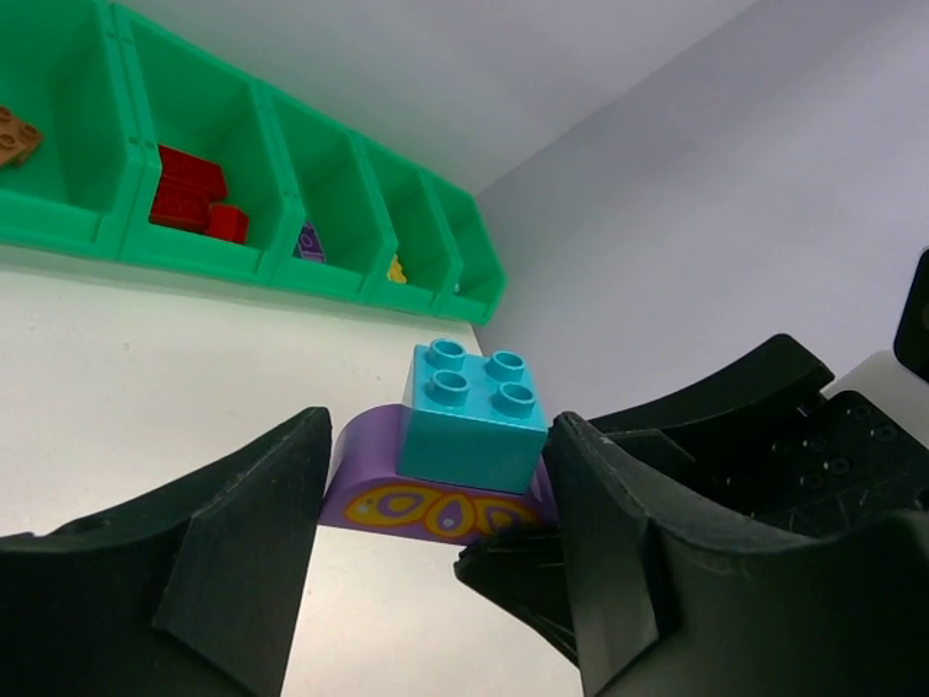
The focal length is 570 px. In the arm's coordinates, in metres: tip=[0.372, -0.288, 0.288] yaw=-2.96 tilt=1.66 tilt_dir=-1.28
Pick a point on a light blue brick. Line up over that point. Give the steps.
Light blue brick: at (475, 427)
Going straight down, the gripper lands at: (437, 421)
Gap right in the picture ≈ -0.009 m (measured parallel to the ground, though from here the point appears right of the landing spot)
Gap up in the picture ≈ -0.018 m
Picture right, in the arm's axes = (cos(yaw), sin(yaw)) = (cos(-2.96), sin(-2.96)) = (-0.984, -0.181)
Picture up, in the arm's axes = (-sin(yaw), cos(yaw)) = (0.181, -0.984)
Move = gap right × picture right + gap up × picture up = -0.009 × (-0.984, -0.181) + (-0.018) × (0.181, -0.984) = (0.006, 0.019) m
Target = tip + move = (0.372, -0.288) + (0.006, 0.019) = (0.378, -0.269) m
Length of the move = √(0.006² + 0.019²) = 0.01992 m
Lined up already (within 0.02 m)? 0.01992 < 0.02, so yes
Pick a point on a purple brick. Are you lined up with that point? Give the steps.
Purple brick: at (308, 247)
Going straight down, the gripper lands at: (437, 421)
Gap right in the picture ≈ 0.048 m (measured parallel to the ground, though from here the point appears left of the landing spot)
Gap up in the picture ≈ 0.364 m
Picture right, in the arm's axes = (cos(yaw), sin(yaw)) = (cos(-2.96), sin(-2.96)) = (-0.984, -0.181)
Picture up, in the arm's axes = (-sin(yaw), cos(yaw)) = (0.181, -0.984)
Move = gap right × picture right + gap up × picture up = 0.048 × (-0.984, -0.181) + 0.364 × (0.181, -0.984) = (0.019, -0.367) m
Target = tip + move = (0.372, -0.288) + (0.019, -0.367) = (0.391, -0.655) m
Length of the move = √(0.019² + (-0.367)²) = 0.367 m
Lined up (within 0.02 m)? 0.367 ≥ 0.02, so no
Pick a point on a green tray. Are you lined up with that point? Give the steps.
Green tray: at (63, 54)
Going straight down, the gripper lands at: (437, 421)
Gap right in the picture ≈ -0.174 m
Gap up in the picture ≈ 0.330 m
Picture right, in the arm's axes = (cos(yaw), sin(yaw)) = (cos(-2.96), sin(-2.96)) = (-0.984, -0.181)
Picture up, in the arm's axes = (-sin(yaw), cos(yaw)) = (0.181, -0.984)
Move = gap right × picture right + gap up × picture up = -0.174 × (-0.984, -0.181) + 0.330 × (0.181, -0.984) = (0.231, -0.293) m
Target = tip + move = (0.372, -0.288) + (0.231, -0.293) = (0.603, -0.581) m
Length of the move = √(0.231² + (-0.293)²) = 0.373 m
Lined up (within 0.02 m)? 0.373 ≥ 0.02, so no
